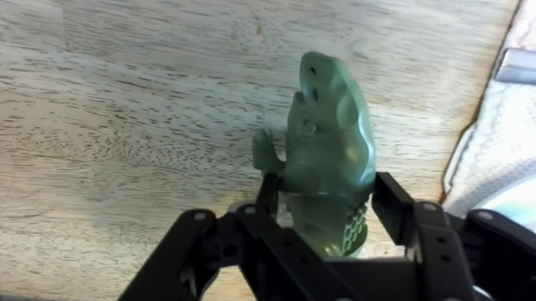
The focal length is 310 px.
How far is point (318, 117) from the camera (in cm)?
14.5
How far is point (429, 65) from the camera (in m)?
0.182
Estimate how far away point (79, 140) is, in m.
0.190
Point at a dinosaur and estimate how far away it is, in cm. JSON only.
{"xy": [330, 138], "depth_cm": 14.2}
